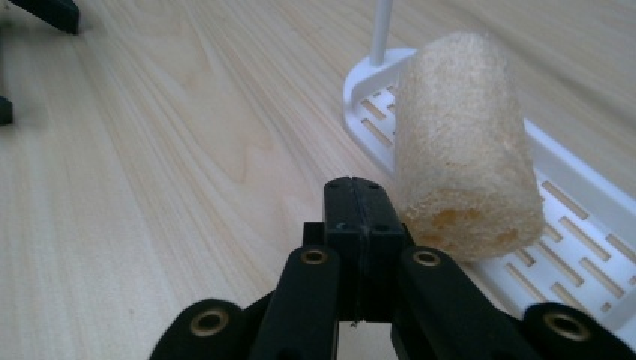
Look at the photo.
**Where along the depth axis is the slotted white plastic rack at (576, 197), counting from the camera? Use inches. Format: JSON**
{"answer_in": 5.7}

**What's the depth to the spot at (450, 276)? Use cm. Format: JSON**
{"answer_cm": 6.4}

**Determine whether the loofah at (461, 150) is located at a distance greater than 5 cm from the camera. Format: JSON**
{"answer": true}

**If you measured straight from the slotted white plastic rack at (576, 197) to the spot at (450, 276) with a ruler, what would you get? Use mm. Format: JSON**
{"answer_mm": 122}

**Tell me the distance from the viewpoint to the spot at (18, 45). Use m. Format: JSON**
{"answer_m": 0.224}

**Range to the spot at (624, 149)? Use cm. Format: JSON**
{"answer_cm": 16.3}

